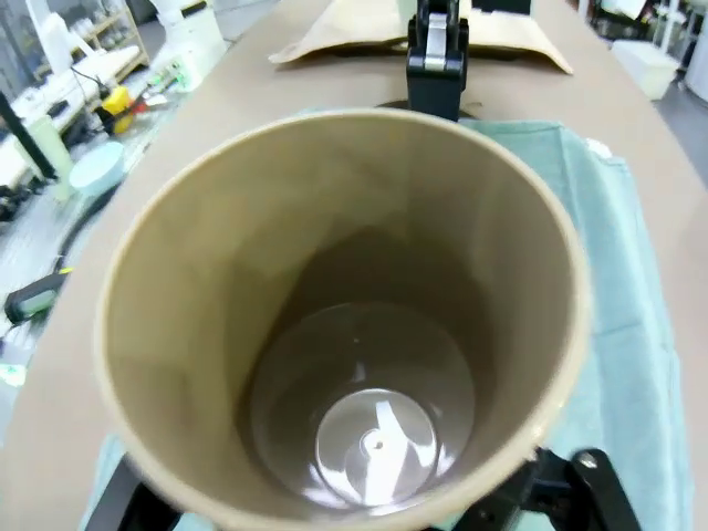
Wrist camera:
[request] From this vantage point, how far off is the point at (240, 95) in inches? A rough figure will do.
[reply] approximately 17 in
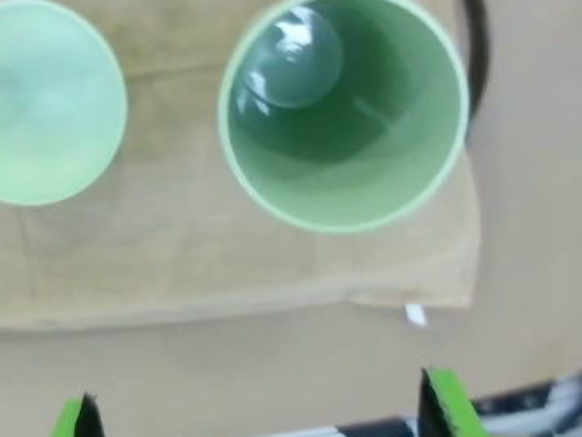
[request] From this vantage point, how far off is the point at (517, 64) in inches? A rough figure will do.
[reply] approximately 14 in
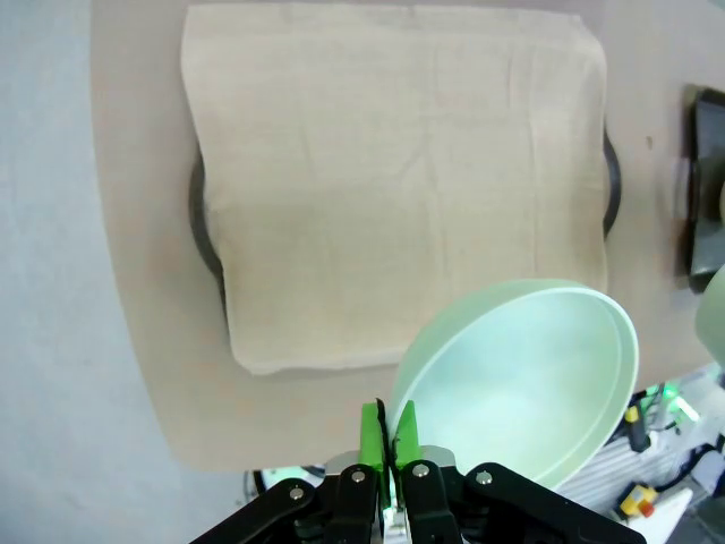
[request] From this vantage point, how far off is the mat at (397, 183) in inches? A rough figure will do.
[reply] approximately 14 in
